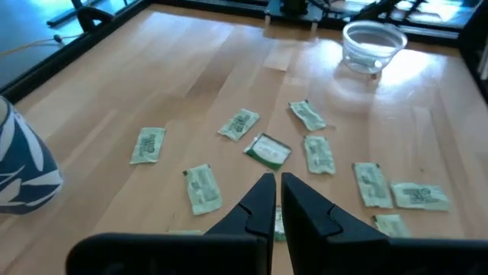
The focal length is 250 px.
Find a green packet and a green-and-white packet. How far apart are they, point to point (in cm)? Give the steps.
Green packet: pixel (267, 150), depth ≈ 32.4 cm
Green-and-white packet: pixel (145, 153), depth ≈ 31.8 cm
Gap across the image ≈ 15.8 cm
Depth gap = 32.4 - 31.8 = 0.6 cm
Distance = √(gap across the image² + depth gap²) = √(15.8² + 0.6²) = 15.8 cm
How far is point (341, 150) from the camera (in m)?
0.330
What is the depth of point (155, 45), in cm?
49.9
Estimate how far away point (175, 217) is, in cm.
26.4
